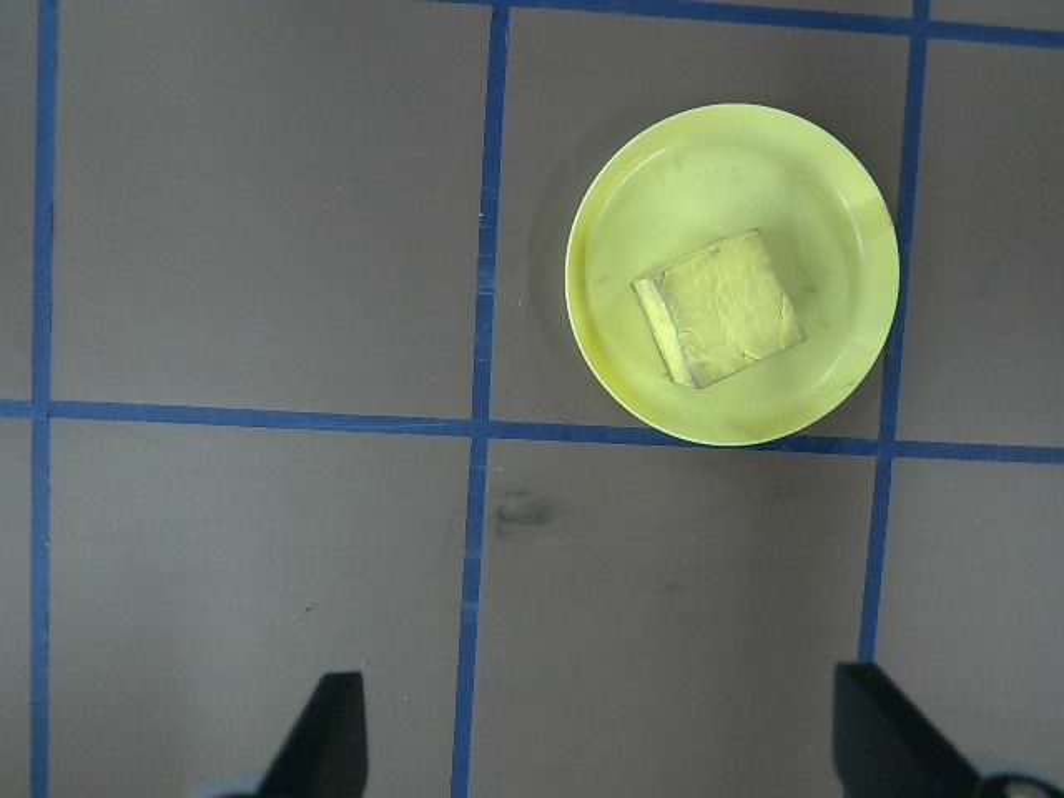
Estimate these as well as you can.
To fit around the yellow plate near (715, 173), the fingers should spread 7 inches.
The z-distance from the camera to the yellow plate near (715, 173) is 17 inches.
